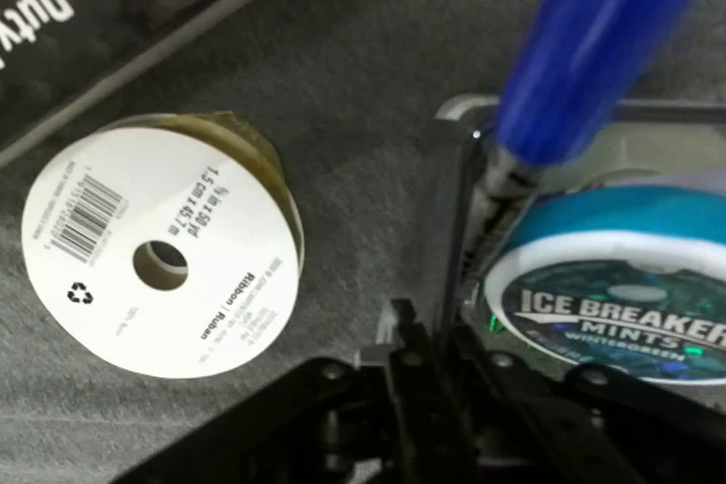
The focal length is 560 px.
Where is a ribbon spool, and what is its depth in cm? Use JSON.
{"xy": [184, 217], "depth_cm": 19.5}
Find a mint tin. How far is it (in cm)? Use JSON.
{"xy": [648, 312], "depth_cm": 14.7}
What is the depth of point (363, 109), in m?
0.196
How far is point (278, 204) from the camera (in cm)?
19.4
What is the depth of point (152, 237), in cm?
20.0
